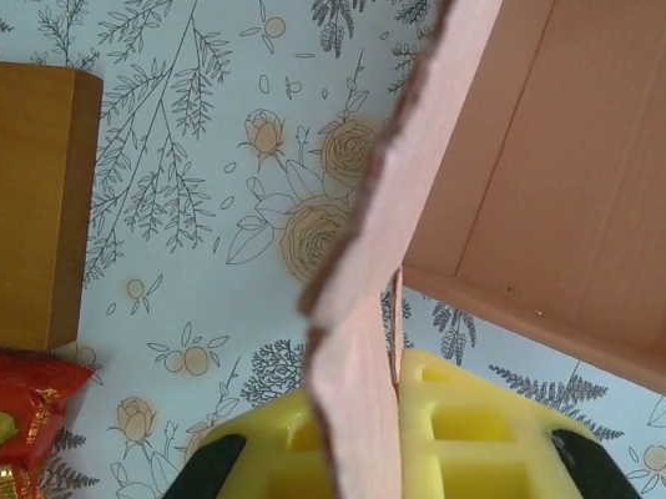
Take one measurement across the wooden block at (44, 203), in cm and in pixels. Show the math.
True size ≈ 11.9 cm
Edges: (44, 66), (44, 349)
Size in the image = 349 - 66 = 283 px
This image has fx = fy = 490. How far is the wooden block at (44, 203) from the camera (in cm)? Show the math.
Distance from the camera = focal length × true size / size in the image = 490 × 11.9 / 283 = 20.6 cm
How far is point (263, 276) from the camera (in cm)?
21.3
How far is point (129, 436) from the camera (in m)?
0.216
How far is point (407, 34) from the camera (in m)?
0.211
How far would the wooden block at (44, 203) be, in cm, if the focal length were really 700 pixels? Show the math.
Distance from the camera = focal length × true size / size in the image = 700 × 11.9 / 283 = 29.4 cm
